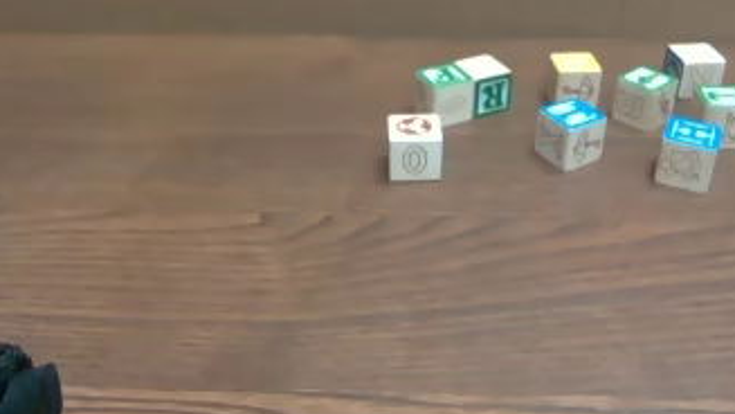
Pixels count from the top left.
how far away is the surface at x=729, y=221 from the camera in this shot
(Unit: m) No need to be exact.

0.40 m

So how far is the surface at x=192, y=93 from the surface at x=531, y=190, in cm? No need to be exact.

26 cm

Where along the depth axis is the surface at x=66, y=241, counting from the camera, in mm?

396 mm

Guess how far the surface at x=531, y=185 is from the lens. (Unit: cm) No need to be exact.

43 cm

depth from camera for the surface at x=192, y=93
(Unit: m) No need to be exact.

0.53 m

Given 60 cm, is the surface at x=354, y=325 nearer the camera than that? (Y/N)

Y

